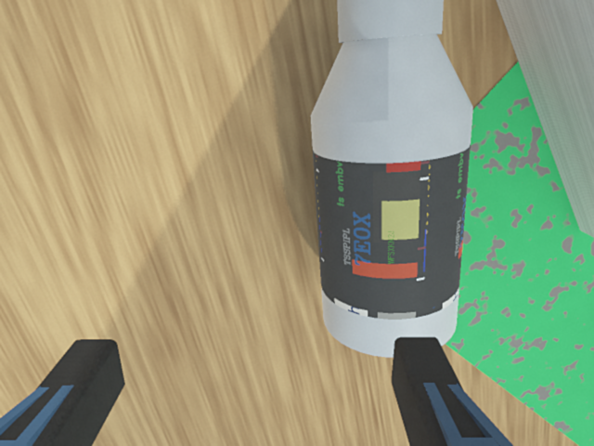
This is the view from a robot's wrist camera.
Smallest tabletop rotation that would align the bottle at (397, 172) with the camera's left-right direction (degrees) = 86
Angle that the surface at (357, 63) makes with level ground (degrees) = 53
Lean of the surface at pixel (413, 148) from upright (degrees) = 88
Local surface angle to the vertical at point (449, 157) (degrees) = 63
